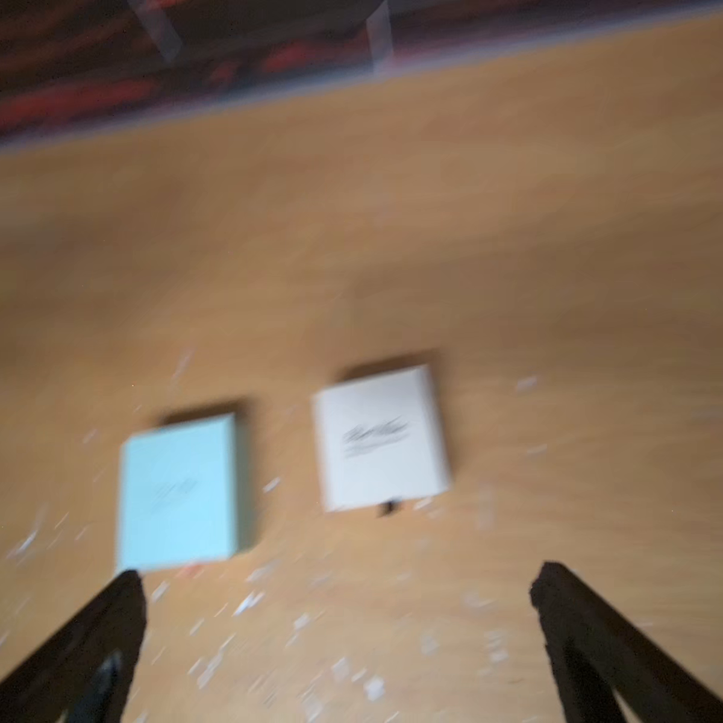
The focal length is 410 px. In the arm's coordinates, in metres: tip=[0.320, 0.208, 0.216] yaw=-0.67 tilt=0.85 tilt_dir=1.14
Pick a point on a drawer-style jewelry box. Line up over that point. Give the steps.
Drawer-style jewelry box: at (378, 438)
Where the gripper would land: (405, 545)
Gap right in the image ≈ -0.012 m
Gap up in the image ≈ 0.065 m
Image right, in the arm's axes = (cos(yaw), sin(yaw)) = (cos(-0.67), sin(-0.67)) = (0.784, -0.621)
Image up, in the arm's axes = (-sin(yaw), cos(yaw)) = (0.621, 0.784)
Move = gap right × image right + gap up × image up = -0.012 × (0.784, -0.621) + 0.065 × (0.621, 0.784) = (0.031, 0.058) m
Target = tip + move = (0.320, 0.208) + (0.031, 0.058) = (0.351, 0.266) m
Distance to move = √(0.031² + 0.058²) = 0.066 m
Lined up to begin with (within 0.02 m)? 0.066 ≥ 0.02, so no
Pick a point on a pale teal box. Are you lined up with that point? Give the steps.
Pale teal box: at (178, 494)
Where the gripper would land: (405, 545)
Gap right in the image ≈ -0.162 m
Gap up in the image ≈ 0.031 m
Image right, in the arm's axes = (cos(yaw), sin(yaw)) = (cos(-0.67), sin(-0.67)) = (0.784, -0.621)
Image up, in the arm's axes = (-sin(yaw), cos(yaw)) = (0.621, 0.784)
Move = gap right × image right + gap up × image up = -0.162 × (0.784, -0.621) + 0.031 × (0.621, 0.784) = (-0.108, 0.125) m
Target = tip + move = (0.320, 0.208) + (-0.108, 0.125) = (0.212, 0.333) m
Distance to move = √((-0.108)² + 0.125²) = 0.165 m
Lined up (within 0.02 m)? 0.165 ≥ 0.02, so no
